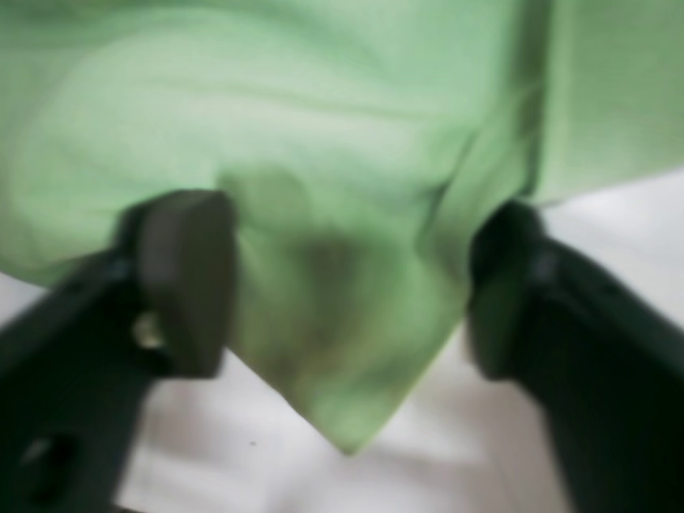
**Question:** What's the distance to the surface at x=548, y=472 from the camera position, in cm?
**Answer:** 12.7 centimetres

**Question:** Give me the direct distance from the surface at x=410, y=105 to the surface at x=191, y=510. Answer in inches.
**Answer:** 7.0 inches

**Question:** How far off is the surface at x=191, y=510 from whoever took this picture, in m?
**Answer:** 0.184 metres

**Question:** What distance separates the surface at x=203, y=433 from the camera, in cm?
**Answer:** 18.0 centimetres

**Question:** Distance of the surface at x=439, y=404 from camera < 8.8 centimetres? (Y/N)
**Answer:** N

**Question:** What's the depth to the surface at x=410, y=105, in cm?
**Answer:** 11.4 centimetres

